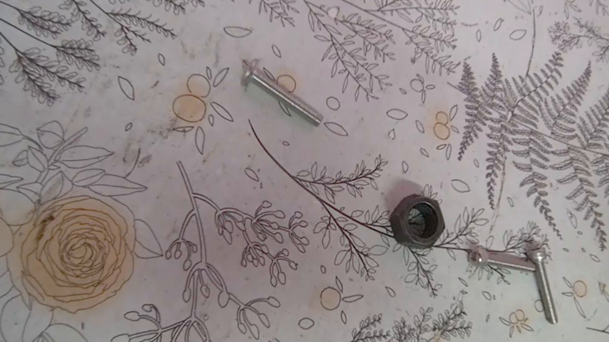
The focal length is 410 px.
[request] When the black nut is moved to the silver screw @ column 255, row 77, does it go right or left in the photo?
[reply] left
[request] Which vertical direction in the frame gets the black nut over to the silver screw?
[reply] up
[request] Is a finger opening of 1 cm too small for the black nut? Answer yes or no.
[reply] yes
